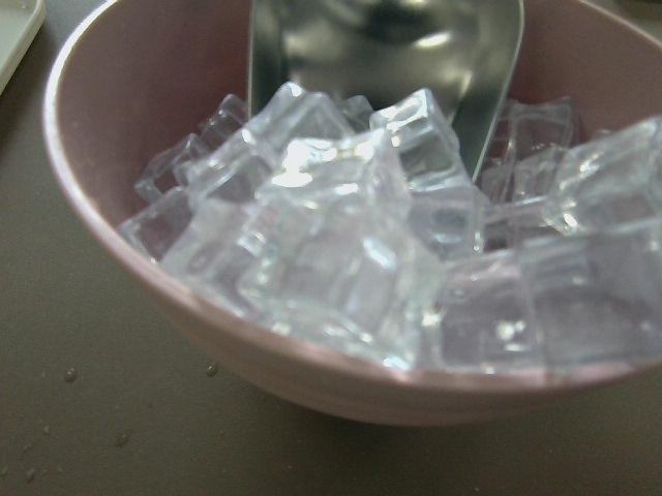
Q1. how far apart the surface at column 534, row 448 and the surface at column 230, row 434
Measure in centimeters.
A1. 12.4

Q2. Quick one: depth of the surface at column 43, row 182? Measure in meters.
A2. 0.240

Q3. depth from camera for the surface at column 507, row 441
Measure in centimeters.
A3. 19.7

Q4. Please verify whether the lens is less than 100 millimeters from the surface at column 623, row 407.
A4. No

